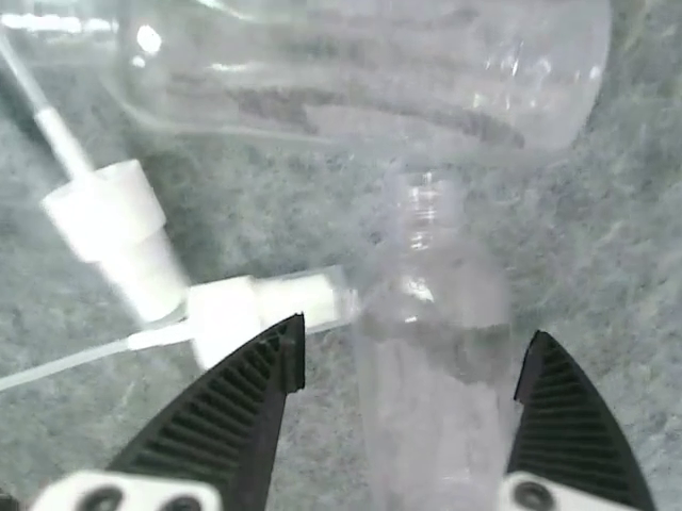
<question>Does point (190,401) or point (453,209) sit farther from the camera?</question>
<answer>Looks like point (453,209).</answer>
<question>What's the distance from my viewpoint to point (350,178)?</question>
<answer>13.6 centimetres, roughly.</answer>
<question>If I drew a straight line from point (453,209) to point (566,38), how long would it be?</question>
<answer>Roughly 5.4 centimetres in a straight line.</answer>
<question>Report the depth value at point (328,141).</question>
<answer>About 13.3 centimetres from the camera.</answer>
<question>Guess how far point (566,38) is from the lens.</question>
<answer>Somewhere near 13.0 centimetres.</answer>
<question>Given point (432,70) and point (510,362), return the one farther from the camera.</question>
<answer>Point (510,362) is deeper.</answer>
